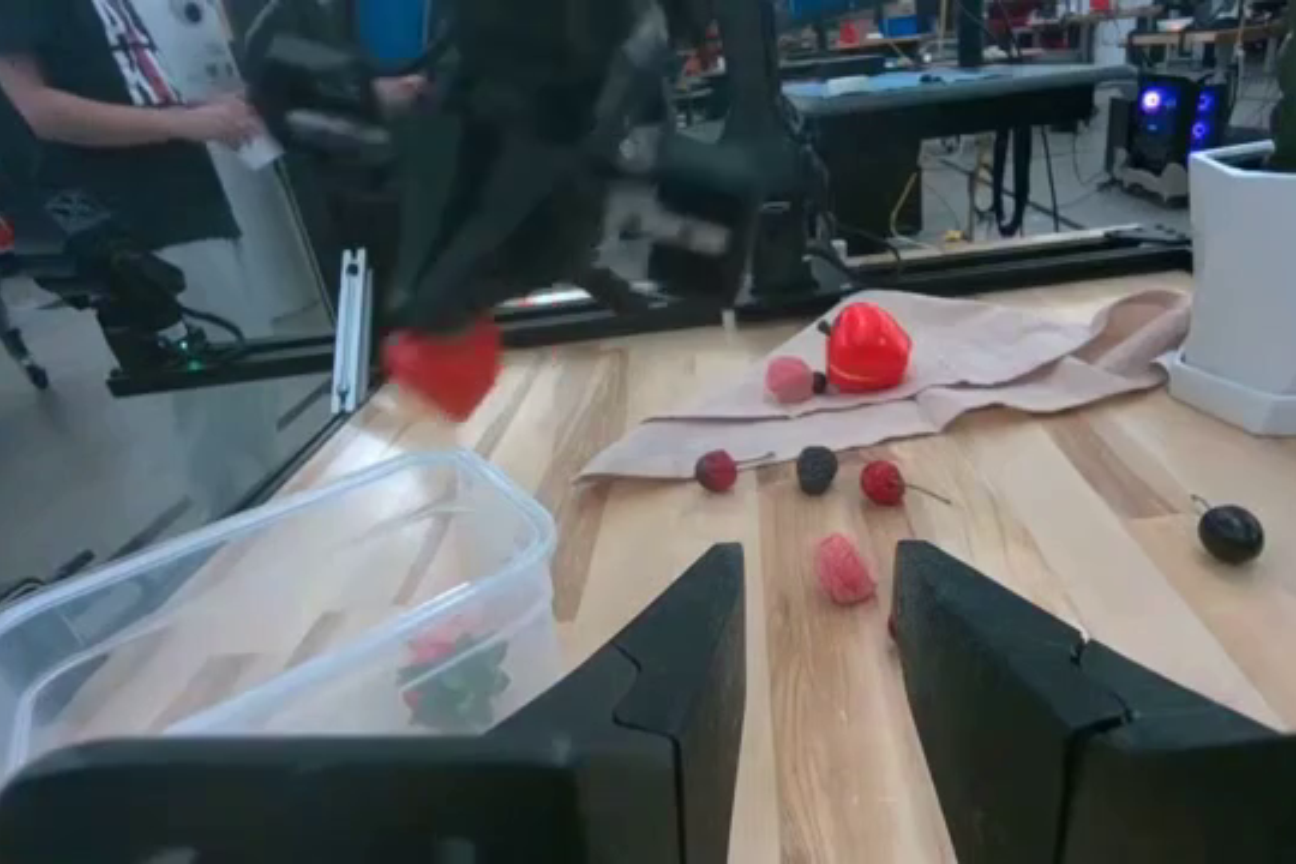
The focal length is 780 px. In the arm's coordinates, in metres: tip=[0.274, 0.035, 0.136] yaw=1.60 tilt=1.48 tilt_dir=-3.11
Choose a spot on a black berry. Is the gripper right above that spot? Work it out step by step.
Black berry: pixel (1232, 536)
Going straight down, the gripper lands: below the image
Offset right in the image ≈ 0.193 m
Offset up in the image ≈ 0.193 m
Image right, in the arm's axes = (cos(yaw), sin(yaw)) = (cos(1.60), sin(1.60)) = (-0.029, 1.000)
Image up, in the arm's axes = (-sin(yaw), cos(yaw)) = (-1.000, -0.029)
Move = offset right × image right + offset up × image up = 0.193 × (-0.029, 1.000) + 0.193 × (-1.000, -0.029) = (-0.199, 0.187) m
Goal = tip + move = (0.274, 0.035) + (-0.199, 0.187) = (0.075, 0.222) m
Distance to move = √((-0.199)² + 0.187²) = 0.273 m
Lined up (within 0.02 m)? 0.273 ≥ 0.02, so no
